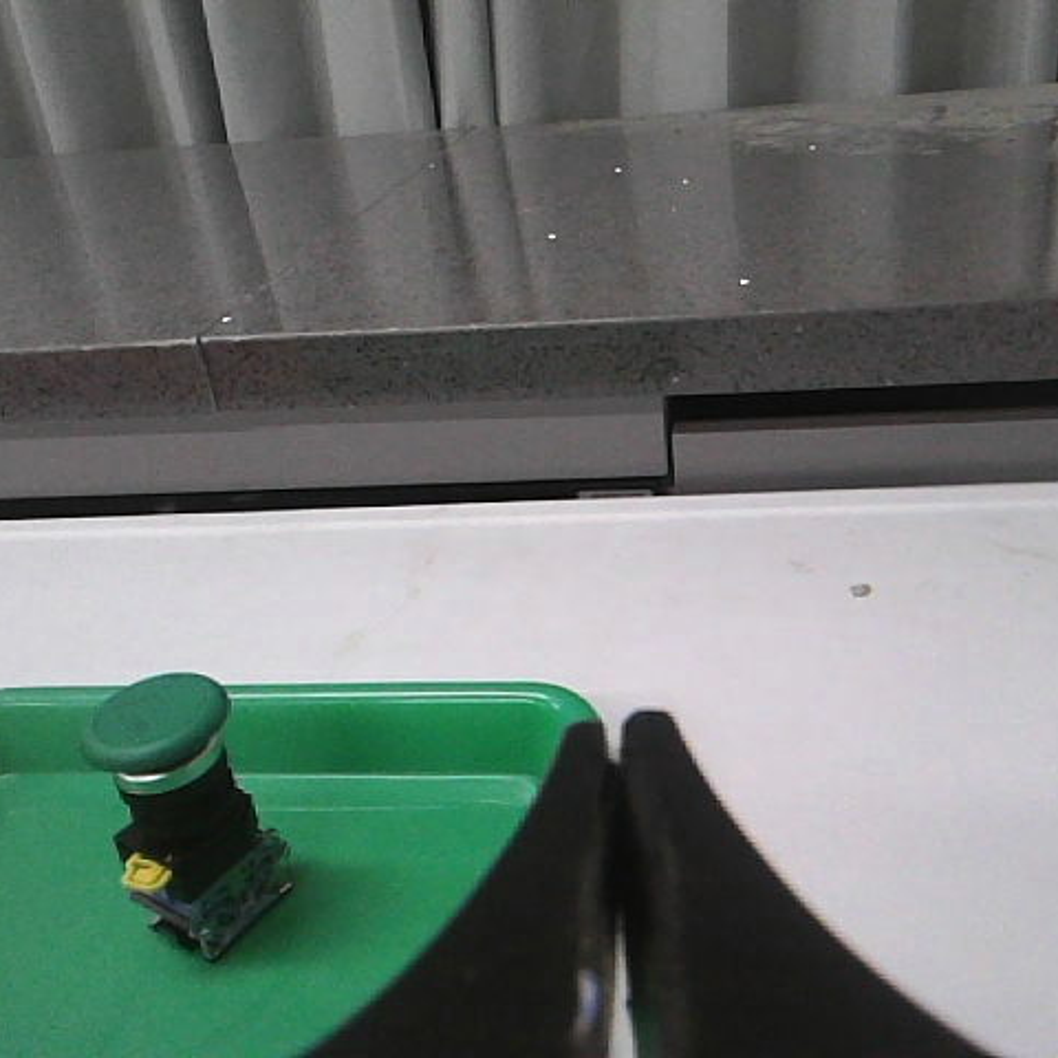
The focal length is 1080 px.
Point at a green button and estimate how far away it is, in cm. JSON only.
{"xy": [177, 810], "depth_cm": 29.8}
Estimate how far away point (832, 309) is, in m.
0.494
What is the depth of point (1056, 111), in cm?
90.4
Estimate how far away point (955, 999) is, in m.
0.291
